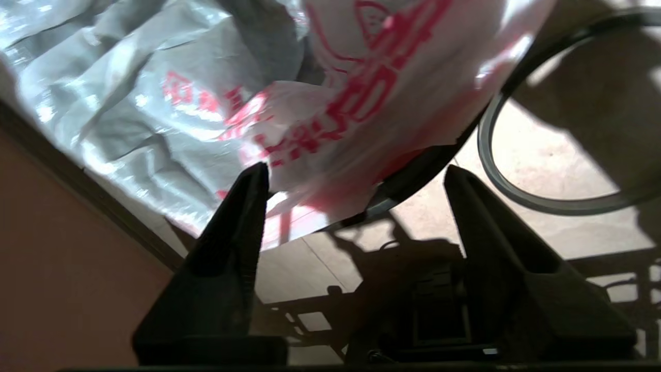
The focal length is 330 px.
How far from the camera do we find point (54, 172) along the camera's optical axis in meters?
0.587

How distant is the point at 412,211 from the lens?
527 millimetres

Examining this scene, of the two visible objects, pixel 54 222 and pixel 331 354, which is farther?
pixel 331 354

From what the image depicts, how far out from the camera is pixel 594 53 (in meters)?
0.351

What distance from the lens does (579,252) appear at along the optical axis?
482 millimetres

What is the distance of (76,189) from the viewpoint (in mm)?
599

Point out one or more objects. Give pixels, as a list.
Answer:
- new bag (335, 103)

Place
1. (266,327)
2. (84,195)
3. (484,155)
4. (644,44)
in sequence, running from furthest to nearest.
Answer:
1. (266,327)
2. (84,195)
3. (484,155)
4. (644,44)

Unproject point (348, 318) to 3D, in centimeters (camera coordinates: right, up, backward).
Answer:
(3.6, -28.3, -71.9)

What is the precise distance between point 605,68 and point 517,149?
0.396 feet

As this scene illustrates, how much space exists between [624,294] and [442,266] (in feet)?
0.872

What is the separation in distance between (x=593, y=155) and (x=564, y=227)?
11.3 centimetres

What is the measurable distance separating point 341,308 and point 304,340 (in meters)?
0.172

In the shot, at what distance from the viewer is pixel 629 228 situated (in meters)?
0.442

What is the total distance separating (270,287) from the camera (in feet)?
2.433

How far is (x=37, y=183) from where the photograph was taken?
558mm

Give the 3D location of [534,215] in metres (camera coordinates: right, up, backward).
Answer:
(0.292, -0.040, -0.474)

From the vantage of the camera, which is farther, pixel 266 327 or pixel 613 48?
pixel 266 327
